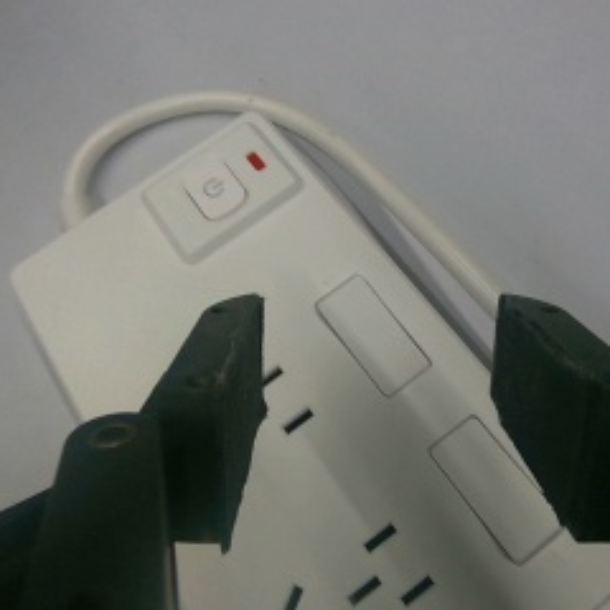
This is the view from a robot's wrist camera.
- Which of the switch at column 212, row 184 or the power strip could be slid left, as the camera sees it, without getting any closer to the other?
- The switch.
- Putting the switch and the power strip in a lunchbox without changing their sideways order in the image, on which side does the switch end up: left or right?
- Left.
